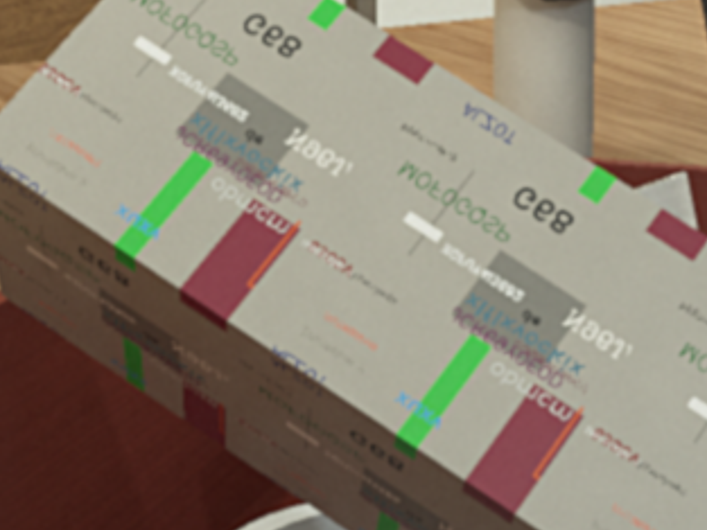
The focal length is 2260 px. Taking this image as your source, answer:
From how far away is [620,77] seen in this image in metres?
1.52

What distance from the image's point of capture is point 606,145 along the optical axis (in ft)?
4.33

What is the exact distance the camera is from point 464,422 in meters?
0.42

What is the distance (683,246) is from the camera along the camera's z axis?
1.431 feet
